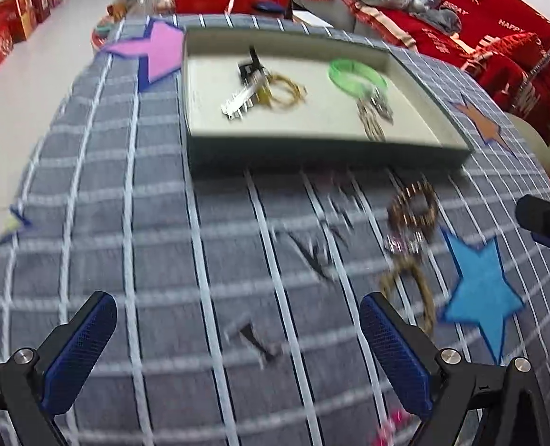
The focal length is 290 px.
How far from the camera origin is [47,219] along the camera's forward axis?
15.5 centimetres

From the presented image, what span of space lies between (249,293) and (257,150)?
96mm

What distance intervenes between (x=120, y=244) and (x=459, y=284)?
25.1cm

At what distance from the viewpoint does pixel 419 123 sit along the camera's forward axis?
31.4cm

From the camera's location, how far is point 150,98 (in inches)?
9.45

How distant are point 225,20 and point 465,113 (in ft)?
1.371

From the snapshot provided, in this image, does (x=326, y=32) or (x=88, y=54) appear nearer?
(x=326, y=32)

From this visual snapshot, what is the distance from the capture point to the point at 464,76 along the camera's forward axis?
516 millimetres

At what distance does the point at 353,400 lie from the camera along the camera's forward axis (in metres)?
0.141

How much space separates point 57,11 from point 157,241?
3144 mm

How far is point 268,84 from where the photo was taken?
0.913 feet

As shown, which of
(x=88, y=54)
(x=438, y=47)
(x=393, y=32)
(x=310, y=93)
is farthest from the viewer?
(x=88, y=54)

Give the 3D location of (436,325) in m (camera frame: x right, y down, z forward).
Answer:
(0.116, 0.073, 0.177)

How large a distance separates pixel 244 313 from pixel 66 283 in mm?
108

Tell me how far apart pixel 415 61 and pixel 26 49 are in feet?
7.549

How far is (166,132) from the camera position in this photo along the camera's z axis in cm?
22.0

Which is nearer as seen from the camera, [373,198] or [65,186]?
[65,186]

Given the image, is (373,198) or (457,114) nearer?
(373,198)

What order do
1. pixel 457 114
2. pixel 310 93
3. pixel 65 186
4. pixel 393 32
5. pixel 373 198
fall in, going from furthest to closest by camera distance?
pixel 393 32 → pixel 457 114 → pixel 310 93 → pixel 373 198 → pixel 65 186

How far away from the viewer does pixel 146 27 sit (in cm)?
33.2

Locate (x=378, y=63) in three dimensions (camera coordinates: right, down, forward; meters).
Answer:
(0.158, -0.227, 0.364)

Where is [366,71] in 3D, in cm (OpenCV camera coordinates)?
(12.6, -19.5, 33.5)

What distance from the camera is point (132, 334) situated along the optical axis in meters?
0.136
